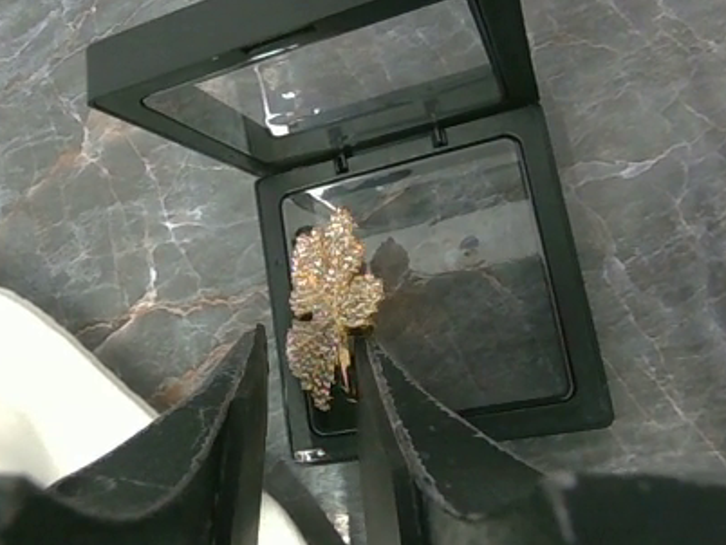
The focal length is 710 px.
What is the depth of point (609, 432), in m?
0.145
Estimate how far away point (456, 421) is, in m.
0.096
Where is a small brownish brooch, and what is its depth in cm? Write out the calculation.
Location: (336, 295)
Edges: (328, 409), (341, 210)
Span in the image = √((341 - 328)² + (409 - 210)²) = 199 px
Physical span ≈ 4.5 cm
Distance from the camera = focal length × physical span / span in the image = 710 × 4.5 / 199 = 16.1 cm
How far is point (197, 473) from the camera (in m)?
0.077
